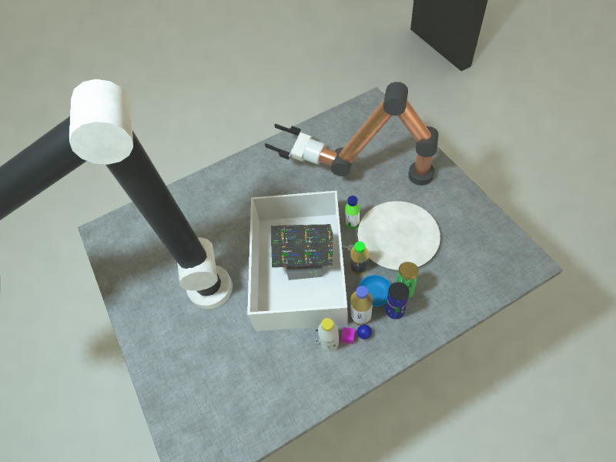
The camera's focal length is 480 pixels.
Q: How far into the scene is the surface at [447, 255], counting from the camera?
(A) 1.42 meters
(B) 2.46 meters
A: A
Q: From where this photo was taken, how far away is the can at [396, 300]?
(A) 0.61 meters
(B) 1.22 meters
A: B
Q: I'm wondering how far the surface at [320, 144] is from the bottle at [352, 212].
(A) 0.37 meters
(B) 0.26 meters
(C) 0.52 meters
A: B
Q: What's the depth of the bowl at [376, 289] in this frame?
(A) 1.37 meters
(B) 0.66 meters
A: A
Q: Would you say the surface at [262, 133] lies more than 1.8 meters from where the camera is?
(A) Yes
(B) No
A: A
